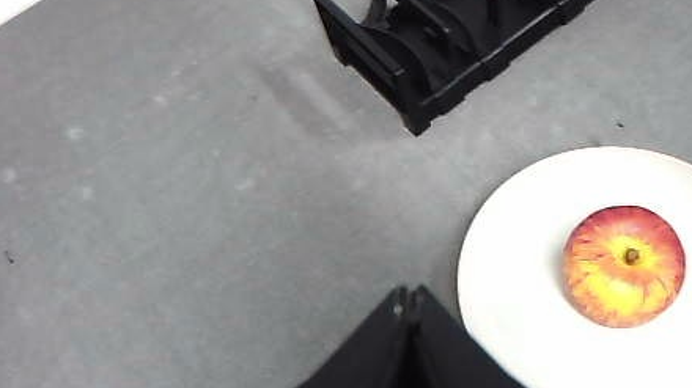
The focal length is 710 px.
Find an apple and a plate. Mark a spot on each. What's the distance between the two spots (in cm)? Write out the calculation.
Apple: pixel (623, 255), depth ≈ 44.5 cm
Plate: pixel (661, 380), depth ≈ 44.0 cm
Offset across the image ≈ 7.9 cm
Depth offset = 44.5 − 44.0 = 0.5 cm
Total distance = √(offset across the image² + depth offset²) = √(7.9² + 0.5²) = 7.9 cm
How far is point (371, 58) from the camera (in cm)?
57.5
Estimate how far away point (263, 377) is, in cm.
49.2
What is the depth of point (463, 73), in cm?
57.6
